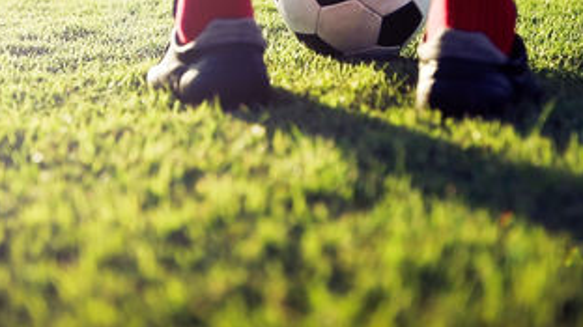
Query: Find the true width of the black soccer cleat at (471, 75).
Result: 8.0 cm
